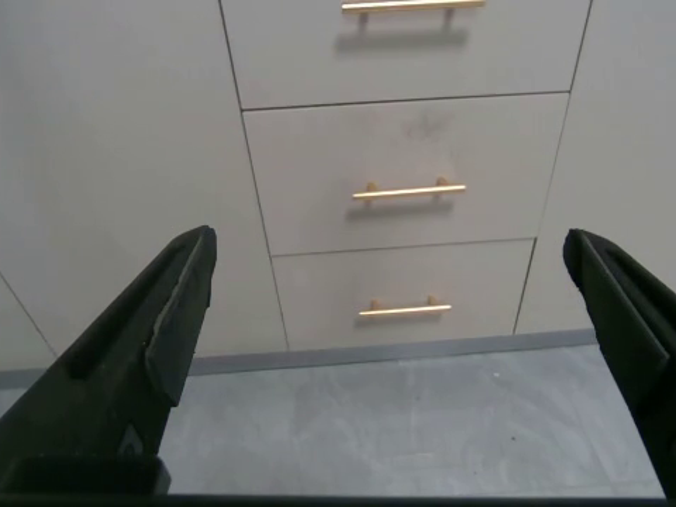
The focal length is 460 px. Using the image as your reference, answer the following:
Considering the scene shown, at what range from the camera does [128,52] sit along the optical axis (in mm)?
527

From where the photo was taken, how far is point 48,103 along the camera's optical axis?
0.560m

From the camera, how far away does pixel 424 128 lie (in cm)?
59.8

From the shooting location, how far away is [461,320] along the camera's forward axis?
846 mm

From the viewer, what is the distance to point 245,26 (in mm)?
512

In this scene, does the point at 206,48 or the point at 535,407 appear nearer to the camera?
the point at 206,48

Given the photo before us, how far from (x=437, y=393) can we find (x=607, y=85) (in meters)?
0.540

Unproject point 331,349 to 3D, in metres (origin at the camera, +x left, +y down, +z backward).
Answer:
(0.011, 0.183, -0.877)

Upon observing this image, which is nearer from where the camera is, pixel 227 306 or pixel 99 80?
pixel 99 80

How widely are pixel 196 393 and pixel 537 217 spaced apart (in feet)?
2.157

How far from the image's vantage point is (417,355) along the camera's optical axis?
861 millimetres

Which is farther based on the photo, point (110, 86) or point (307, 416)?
point (307, 416)

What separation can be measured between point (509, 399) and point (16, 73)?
839 mm

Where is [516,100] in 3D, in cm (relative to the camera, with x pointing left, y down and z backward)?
(-22.9, -19.6, -58.0)

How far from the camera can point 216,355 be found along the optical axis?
881 millimetres

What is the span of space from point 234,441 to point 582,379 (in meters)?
0.613

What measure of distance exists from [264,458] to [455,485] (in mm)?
297

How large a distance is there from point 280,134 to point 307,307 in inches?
12.47

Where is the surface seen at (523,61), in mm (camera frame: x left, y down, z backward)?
(-226, -234, -549)

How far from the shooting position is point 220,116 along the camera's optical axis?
57.7 cm

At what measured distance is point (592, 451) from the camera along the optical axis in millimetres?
706
